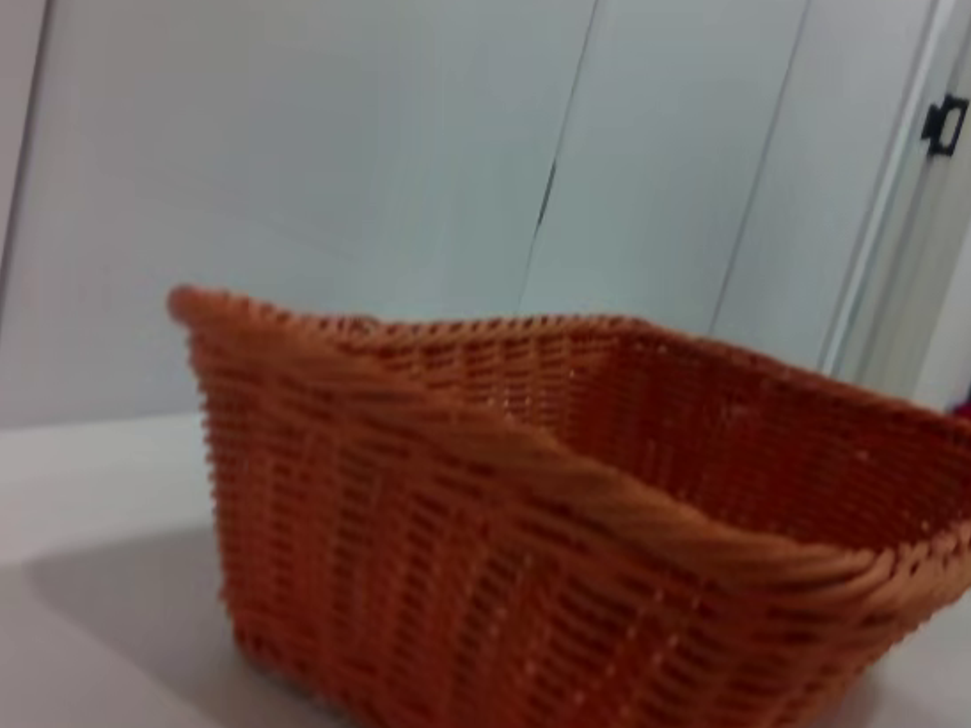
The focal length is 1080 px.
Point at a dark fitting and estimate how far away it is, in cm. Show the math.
Position in the image: (947, 119)
Edges: (933, 156), (952, 95)
Size in the image = sqrt((952 - 933)^2 + (156 - 95)^2) = 64 px
Real size ≈ 13.8 cm
Depth = focal length * real size / size in the image = 1080 * 13.8 / 64 = 232.9 cm
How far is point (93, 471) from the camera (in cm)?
42.6
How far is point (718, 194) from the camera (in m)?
1.029
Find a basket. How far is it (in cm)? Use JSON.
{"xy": [618, 533], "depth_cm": 21.0}
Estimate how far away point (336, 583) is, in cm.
27.5
